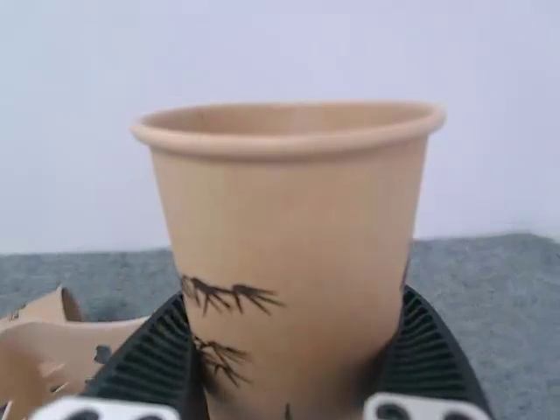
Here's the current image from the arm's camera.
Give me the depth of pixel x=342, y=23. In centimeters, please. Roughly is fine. 34 cm
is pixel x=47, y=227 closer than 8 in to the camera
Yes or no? No
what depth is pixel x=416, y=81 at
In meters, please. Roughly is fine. 0.38 m
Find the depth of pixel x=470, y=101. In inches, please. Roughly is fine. 16 in
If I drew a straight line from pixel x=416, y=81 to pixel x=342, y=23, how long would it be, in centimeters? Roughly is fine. 9 cm
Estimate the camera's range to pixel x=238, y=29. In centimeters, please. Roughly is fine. 33 cm
